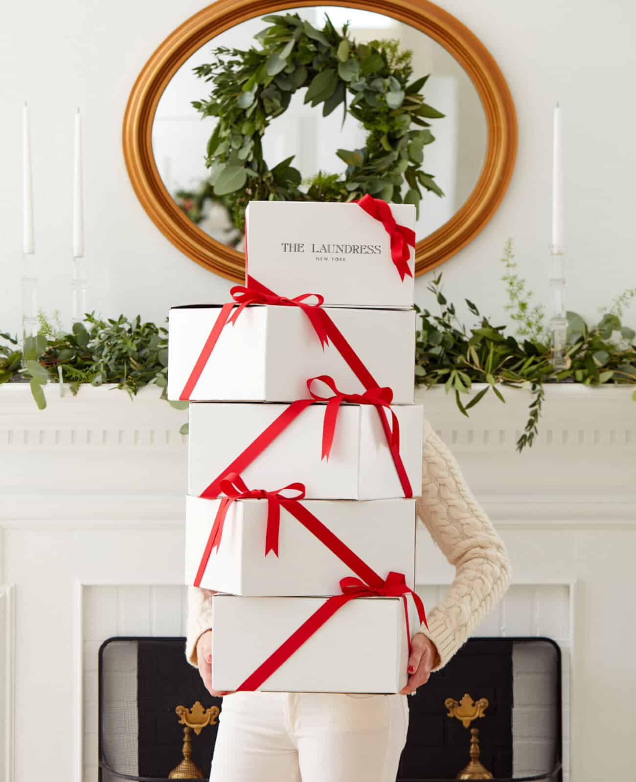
Okay, the green wreath versus the point at (208, 535): which one's closer to the camera? Answer: The point at (208, 535)
How far does the camera sit from the glass candlestick holder at (558, 311)? I need it in m. Answer: 2.49 m
How far from the green wreath at (328, 86) is the white taper candle at (78, 193)? I need it in m. Answer: 0.57 m
The white taper candle at (78, 193) or the point at (439, 645), farther from camera? Answer: The white taper candle at (78, 193)
is the camera less than 4.8 m away from the point at (123, 142)
Return a boolean. Answer: True
How far are the point at (208, 535) and the glass candlestick holder at (558, 311) from each other? I need it in m. Answer: 1.00 m
the point at (371, 180) further than 3 m from cam
Return a boolean. Answer: False
Say how far the point at (123, 142) is from the point at (439, 645). I need it in m. Answer: 1.32 m
